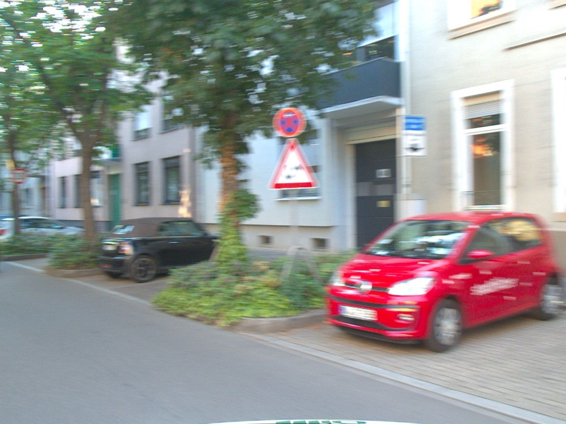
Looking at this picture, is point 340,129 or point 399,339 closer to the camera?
point 399,339

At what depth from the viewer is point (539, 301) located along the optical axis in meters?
7.55

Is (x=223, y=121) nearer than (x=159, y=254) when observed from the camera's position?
Yes

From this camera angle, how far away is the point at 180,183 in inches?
956

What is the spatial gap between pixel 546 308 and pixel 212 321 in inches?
182

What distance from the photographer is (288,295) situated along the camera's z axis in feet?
26.4

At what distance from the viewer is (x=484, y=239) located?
763 centimetres

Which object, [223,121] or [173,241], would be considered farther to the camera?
[173,241]

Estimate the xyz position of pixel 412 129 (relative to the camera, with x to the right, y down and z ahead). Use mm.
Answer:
(2400, -1453, 10568)

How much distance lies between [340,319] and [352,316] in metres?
0.26

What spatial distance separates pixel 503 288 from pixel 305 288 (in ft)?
8.82

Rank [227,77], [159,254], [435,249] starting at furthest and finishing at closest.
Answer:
1. [159,254]
2. [227,77]
3. [435,249]

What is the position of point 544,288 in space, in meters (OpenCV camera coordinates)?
(3.48, 0.98, 7.57)

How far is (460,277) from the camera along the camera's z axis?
642 cm

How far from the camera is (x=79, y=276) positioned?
14539 mm

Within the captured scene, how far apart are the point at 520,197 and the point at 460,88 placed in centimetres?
276

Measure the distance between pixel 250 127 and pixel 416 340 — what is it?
416cm

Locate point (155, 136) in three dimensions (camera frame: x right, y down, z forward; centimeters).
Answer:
(-577, -324, 2585)

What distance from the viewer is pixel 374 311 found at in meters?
6.36

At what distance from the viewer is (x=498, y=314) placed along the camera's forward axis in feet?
22.6

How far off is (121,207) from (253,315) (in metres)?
24.0

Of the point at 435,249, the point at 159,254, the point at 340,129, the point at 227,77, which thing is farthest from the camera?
the point at 340,129

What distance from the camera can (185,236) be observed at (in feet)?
49.3
